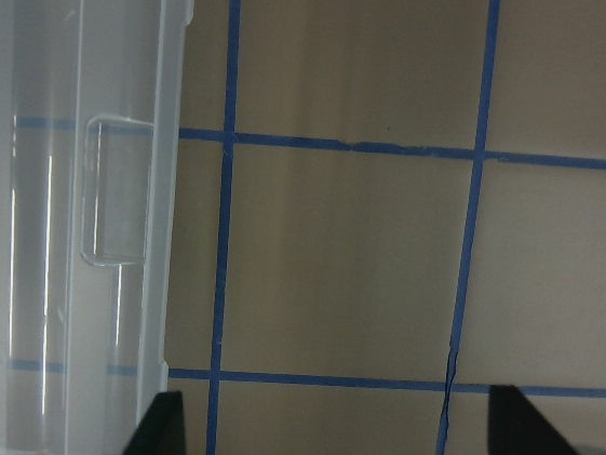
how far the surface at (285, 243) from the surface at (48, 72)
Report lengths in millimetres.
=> 262
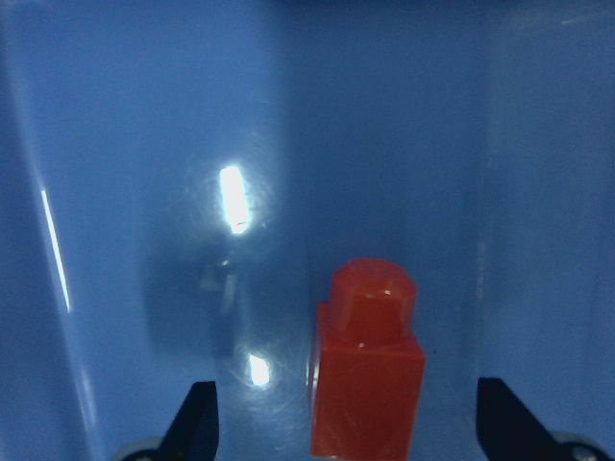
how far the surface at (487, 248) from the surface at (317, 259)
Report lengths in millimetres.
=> 57
